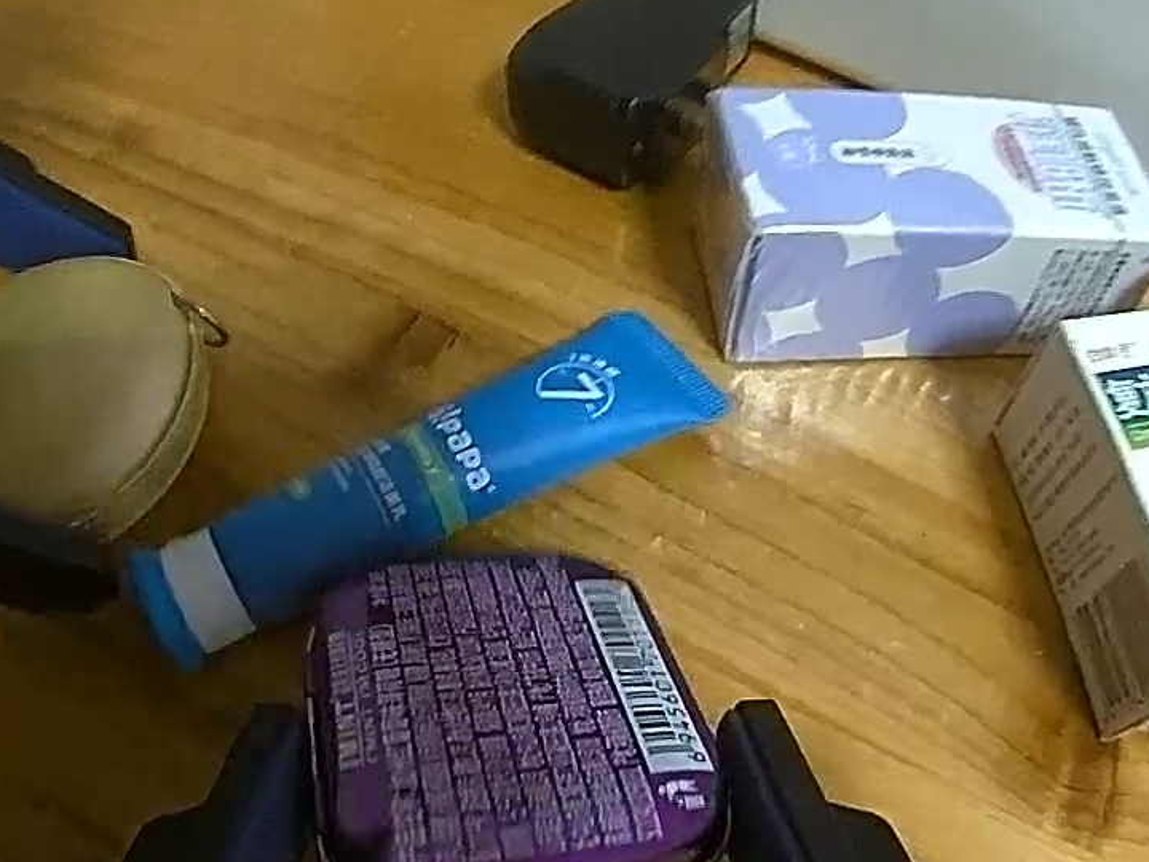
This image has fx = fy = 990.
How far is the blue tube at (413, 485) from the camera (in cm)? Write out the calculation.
Physical size ≈ 9.1 cm
Opposite edges: (146, 614), (684, 356)
Size in the image = sqrt((684 - 146)^2 + (614 - 356)^2) = 597 px
Distance = focal length * physical size / size in the image = 990 * 9.1 / 597 = 15.1 cm
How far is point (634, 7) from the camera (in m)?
0.190
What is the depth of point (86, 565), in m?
0.131
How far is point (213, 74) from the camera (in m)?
0.216
